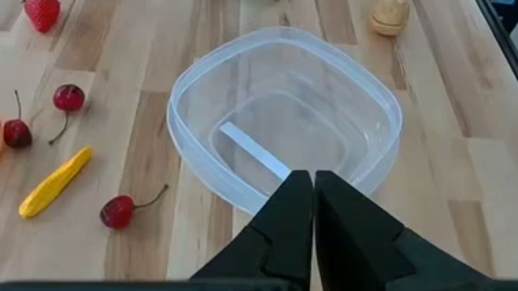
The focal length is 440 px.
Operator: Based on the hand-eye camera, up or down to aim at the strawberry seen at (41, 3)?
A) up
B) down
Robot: A
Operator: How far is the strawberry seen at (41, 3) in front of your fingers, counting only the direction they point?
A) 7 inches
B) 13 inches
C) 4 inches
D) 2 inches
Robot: B
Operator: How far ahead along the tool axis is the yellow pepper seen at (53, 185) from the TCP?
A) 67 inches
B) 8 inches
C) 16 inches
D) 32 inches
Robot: B
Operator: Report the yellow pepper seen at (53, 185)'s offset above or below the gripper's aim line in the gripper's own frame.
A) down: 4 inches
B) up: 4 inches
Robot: A
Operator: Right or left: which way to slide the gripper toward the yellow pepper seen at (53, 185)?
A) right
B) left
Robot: B
